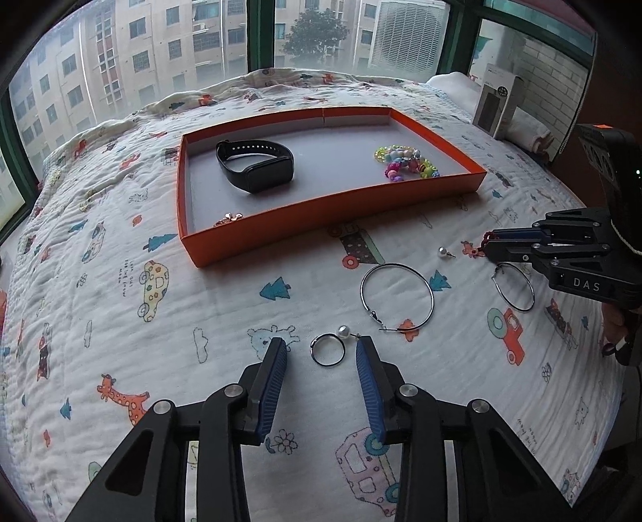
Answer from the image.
Camera-wise, the point at (526, 268) or the point at (266, 431), which is closer? Use a full sentence. -> From the camera's viewpoint, the closer of the point at (526, 268) and the point at (266, 431) is the point at (266, 431).
Let me know the depth of the point at (261, 261). Use a full sentence. -> The point at (261, 261) has a depth from the camera of 16.1 cm.
i need the depth for the point at (369, 445)
Use a full sentence. -> The point at (369, 445) has a depth from the camera of 10.1 cm.
I want to know how far the point at (369, 445) is from the point at (280, 334). Reply in plain English. -> Straight-line distance, the point at (369, 445) to the point at (280, 334): 7.7 cm.
